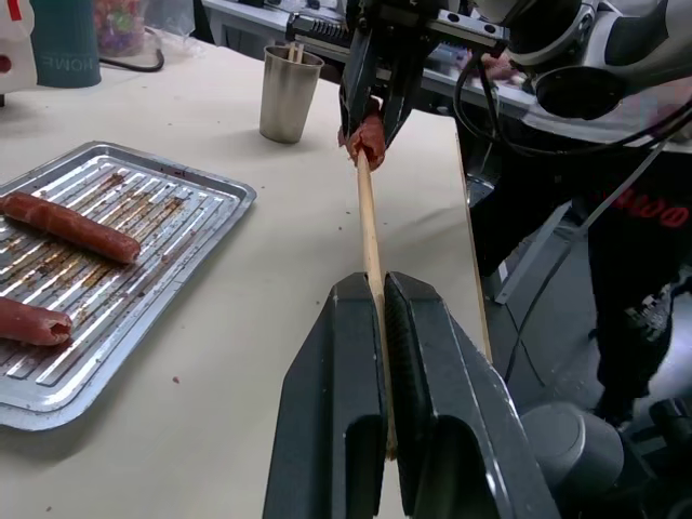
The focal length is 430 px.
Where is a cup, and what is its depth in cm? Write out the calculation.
Pixel: (289, 94)
Edges: (262, 85), (312, 100)
Apparent size = √((312 - 262)² + (100 - 85)²) = 52 px
True size ≈ 5.3 cm
Depth = focal length · true size / apparent size = 430 · 5.3 / 52 = 43.8 cm
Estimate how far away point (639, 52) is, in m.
0.28
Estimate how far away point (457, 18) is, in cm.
20.8
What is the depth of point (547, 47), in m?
0.29
